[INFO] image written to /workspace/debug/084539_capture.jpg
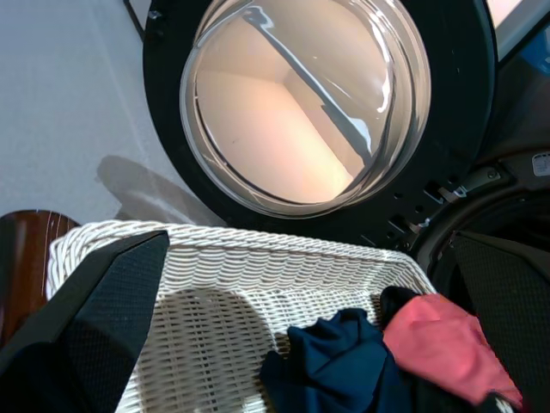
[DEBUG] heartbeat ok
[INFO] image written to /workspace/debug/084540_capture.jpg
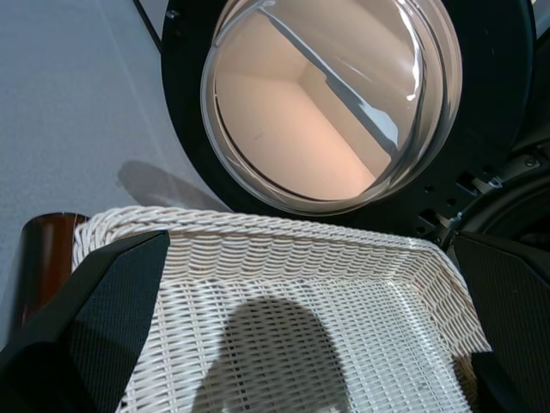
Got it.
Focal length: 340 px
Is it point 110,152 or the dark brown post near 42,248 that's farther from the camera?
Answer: point 110,152
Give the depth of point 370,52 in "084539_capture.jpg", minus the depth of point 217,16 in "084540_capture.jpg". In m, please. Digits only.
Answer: -0.052
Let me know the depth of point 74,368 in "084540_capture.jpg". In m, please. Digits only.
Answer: 0.063
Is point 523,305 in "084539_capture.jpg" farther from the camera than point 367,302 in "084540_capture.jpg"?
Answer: no
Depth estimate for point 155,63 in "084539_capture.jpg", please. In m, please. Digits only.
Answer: 0.451
